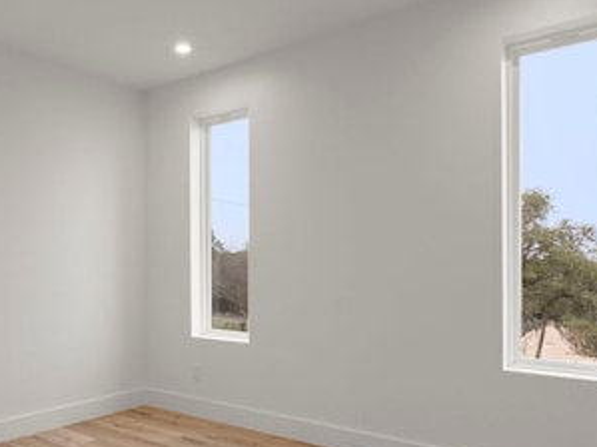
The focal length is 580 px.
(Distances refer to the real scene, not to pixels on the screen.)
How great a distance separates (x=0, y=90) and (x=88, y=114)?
2.52 feet

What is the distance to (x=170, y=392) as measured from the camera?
15.4 ft

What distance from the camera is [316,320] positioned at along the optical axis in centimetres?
399

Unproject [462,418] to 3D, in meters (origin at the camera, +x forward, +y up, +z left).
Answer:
(3.41, -1.11, -0.91)

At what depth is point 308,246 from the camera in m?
4.06

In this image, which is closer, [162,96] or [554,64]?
[554,64]

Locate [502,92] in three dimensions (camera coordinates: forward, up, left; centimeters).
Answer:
(345, 70, -108)

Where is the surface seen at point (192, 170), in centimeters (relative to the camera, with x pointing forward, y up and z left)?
(478, 43, 90)

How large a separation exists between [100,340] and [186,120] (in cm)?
195

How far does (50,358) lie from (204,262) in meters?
1.45

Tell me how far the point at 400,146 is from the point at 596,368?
160 centimetres

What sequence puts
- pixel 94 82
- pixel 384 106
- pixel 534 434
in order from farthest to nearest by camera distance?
pixel 94 82, pixel 384 106, pixel 534 434

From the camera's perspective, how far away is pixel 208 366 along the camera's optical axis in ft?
14.7

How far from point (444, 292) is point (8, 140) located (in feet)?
10.1

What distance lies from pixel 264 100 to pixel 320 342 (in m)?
1.80

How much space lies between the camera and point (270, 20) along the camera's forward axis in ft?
12.6

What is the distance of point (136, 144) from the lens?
16.3ft

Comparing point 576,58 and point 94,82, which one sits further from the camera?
point 94,82

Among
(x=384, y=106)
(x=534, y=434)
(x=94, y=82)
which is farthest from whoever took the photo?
(x=94, y=82)

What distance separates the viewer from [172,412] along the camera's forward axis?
4.62 metres

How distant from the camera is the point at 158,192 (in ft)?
16.2

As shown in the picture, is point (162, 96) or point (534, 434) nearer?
point (534, 434)

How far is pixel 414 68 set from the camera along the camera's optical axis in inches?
147
